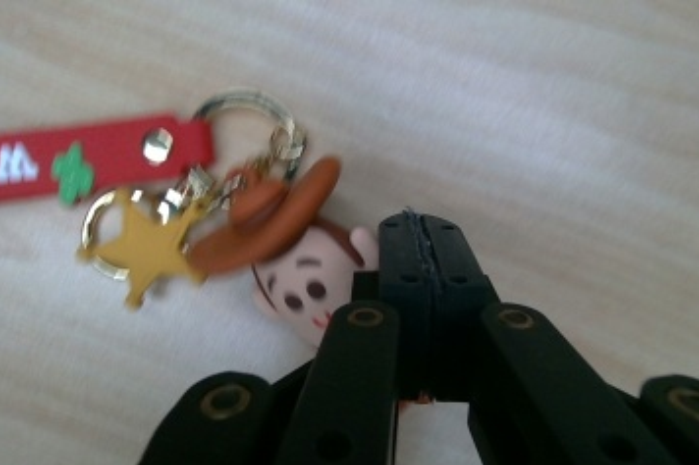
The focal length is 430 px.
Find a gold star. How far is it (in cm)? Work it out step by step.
Location: (146, 250)
Edges: (81, 248), (181, 248)
Apparent size = 181 - 81 = 100 px
Real size ≈ 2.7 cm
Distance from the camera = focal length * real size / apparent size = 430 * 2.7 / 100 = 11.6 cm
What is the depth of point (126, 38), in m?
0.111
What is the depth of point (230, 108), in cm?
11.4
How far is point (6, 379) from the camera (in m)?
0.111
